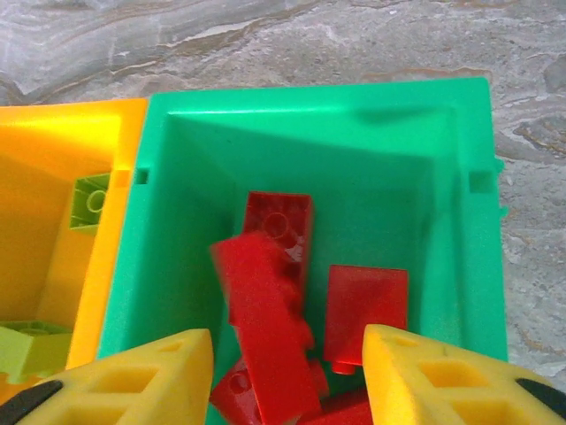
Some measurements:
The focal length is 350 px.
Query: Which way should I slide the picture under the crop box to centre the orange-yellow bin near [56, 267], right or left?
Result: Right
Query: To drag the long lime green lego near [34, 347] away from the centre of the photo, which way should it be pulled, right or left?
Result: Left
